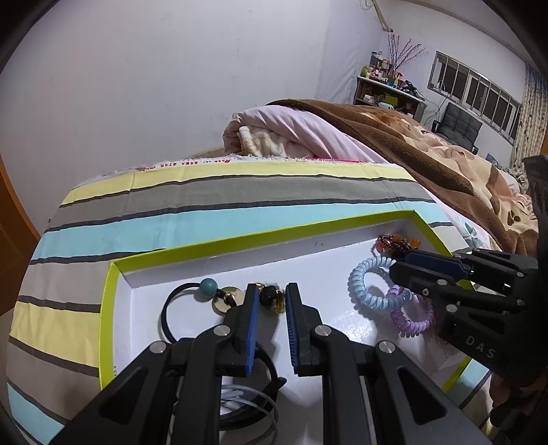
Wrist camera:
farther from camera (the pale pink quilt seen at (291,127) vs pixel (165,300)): The pale pink quilt seen at (291,127)
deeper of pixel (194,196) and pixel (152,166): Pixel (152,166)
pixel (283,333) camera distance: 0.126m
